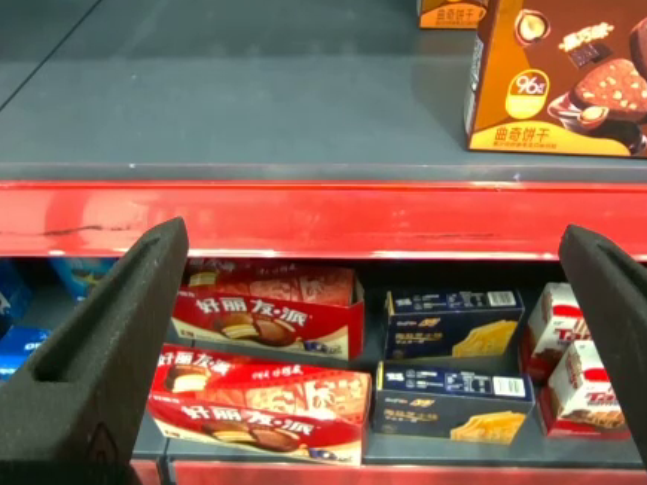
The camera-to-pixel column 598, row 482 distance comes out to 53.7 cm.
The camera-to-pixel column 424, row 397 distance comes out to 50.5 cm.
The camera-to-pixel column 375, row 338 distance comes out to 65.1 cm.
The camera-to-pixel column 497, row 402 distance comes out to 49.9 cm.
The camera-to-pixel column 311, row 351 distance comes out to 64.0 cm.
